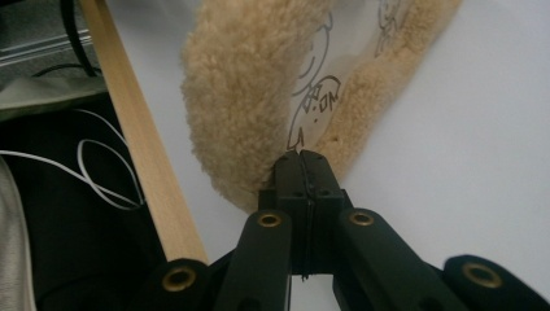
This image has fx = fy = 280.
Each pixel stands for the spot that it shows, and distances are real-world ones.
Based on this photo, what's the distance between the point at (389,244) and the point at (453,14)? Round it. Write numbers in words.
Twenty-six centimetres
How much distance separates the camera from the point at (99,179)? Round it. Write numbers in words.
Twenty-one centimetres
Report the depth value at the point at (389,244). Round it. Write numbers in words.
Six centimetres
What distance is the point at (304,135) from the camera at? Round it. Write numbers in words.
Sixteen centimetres
I'd like to know which is nearer the camera: the point at (453,14) or the point at (60,215).
The point at (60,215)
dist the point at (99,179) to the point at (60,215)? Round it. Write numbers in words.
Three centimetres
Hey, which is nearer the camera, the point at (522,74) or the point at (384,178)?
The point at (384,178)
